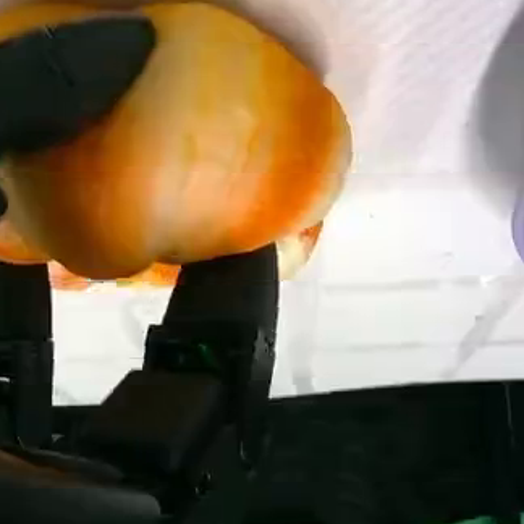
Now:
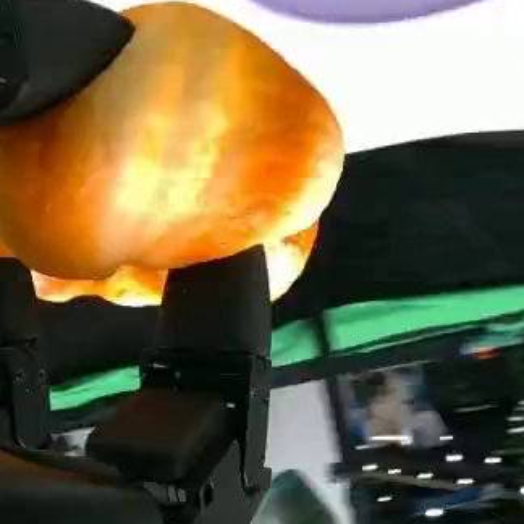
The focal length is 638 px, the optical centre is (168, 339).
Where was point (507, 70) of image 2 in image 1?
out of view
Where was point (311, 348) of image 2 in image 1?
out of view
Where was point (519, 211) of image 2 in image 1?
out of view
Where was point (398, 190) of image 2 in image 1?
out of view
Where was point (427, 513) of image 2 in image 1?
out of view
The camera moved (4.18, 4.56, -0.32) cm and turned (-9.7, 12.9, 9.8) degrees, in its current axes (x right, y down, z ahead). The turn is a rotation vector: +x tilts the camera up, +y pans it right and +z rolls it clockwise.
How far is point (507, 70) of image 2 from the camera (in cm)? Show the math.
In image 1: out of view, so can't triangulate
Estimated depth ≈ 36.9 cm
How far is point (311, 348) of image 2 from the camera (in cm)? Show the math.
In image 1: out of view, so can't triangulate
Estimated depth ≈ 80.0 cm
